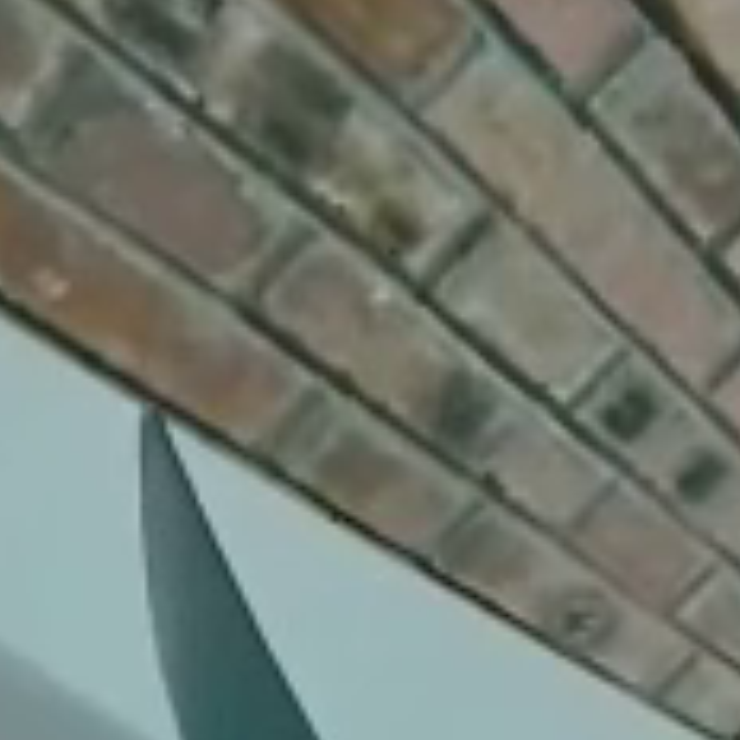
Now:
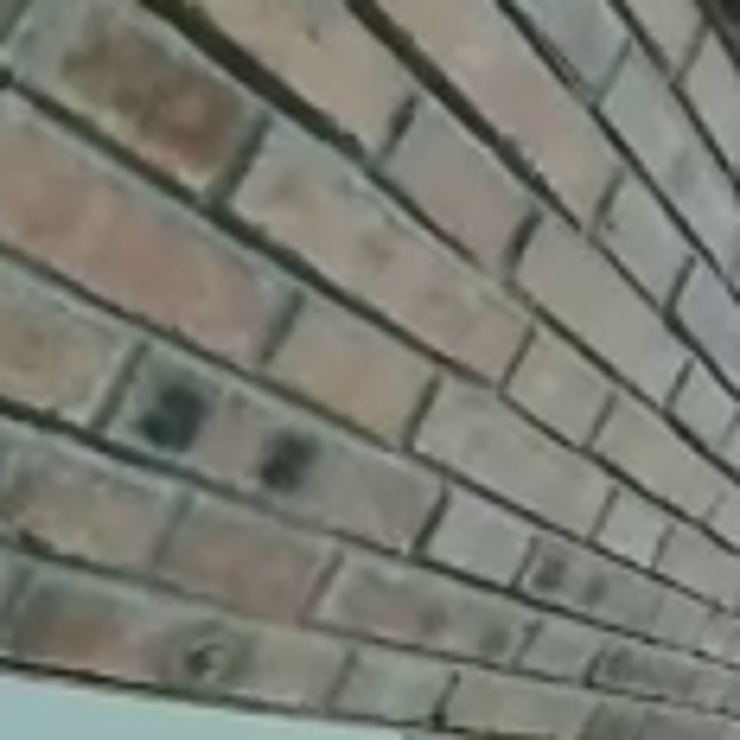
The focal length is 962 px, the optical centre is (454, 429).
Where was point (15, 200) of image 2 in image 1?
[569, 215]
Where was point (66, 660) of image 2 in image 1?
[479, 584]
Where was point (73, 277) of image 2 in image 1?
[591, 285]
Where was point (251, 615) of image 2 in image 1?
[629, 596]
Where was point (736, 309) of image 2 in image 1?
out of view
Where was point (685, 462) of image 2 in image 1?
out of view
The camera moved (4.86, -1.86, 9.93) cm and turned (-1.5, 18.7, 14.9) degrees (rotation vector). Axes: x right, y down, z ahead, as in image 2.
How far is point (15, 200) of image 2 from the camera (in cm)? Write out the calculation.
Match in image 1: (569, 215)
Lens distortion: too large to triangulate
Estimated depth ≈ 35.9 cm
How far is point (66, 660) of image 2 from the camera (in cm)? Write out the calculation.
Match in image 1: (479, 584)
Lens distortion: too large to triangulate
Estimated depth ≈ 46.2 cm
